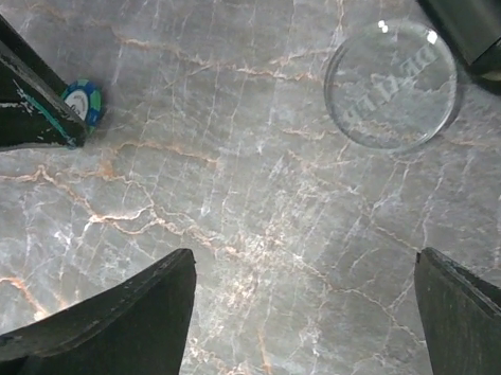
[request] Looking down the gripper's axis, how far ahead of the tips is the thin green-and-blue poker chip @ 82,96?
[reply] 0.117m
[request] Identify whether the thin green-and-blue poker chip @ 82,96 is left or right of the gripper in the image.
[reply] left
